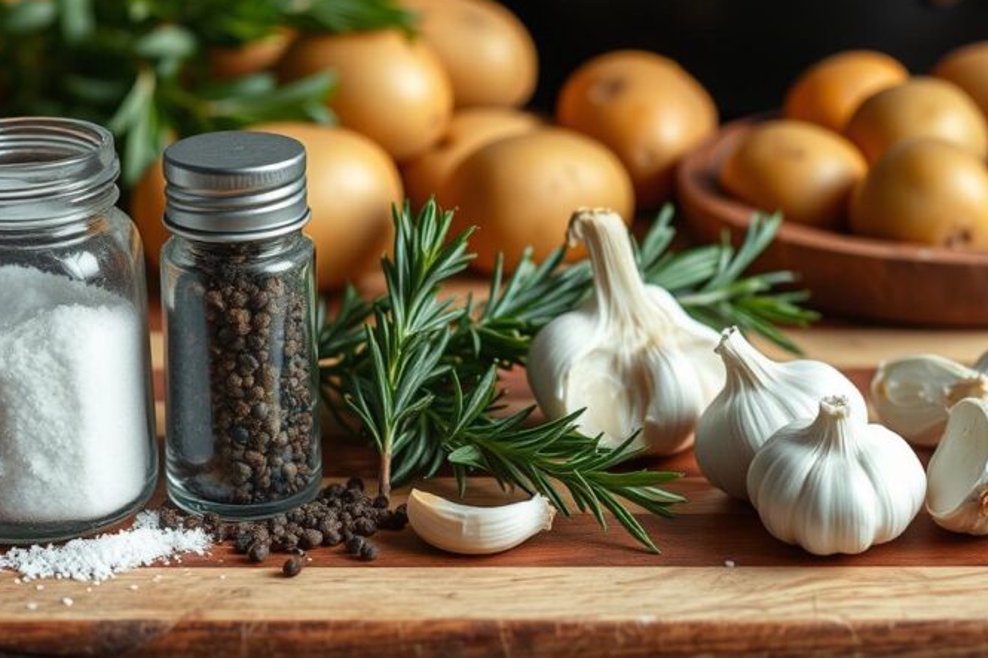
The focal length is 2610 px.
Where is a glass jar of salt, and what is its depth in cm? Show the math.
Location: (28, 337)
Opposite edges: (23, 118), (34, 538)
Span in the image = sqrt((34 - 23)^2 + (538 - 118)^2) = 420 px
Actual span: about 10.7 cm
Depth = focal length * actual span / span in the image = 2610 * 10.7 / 420 = 66.5 cm
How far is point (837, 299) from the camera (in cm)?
79.2
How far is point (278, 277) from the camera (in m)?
0.667
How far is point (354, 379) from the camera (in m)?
0.707
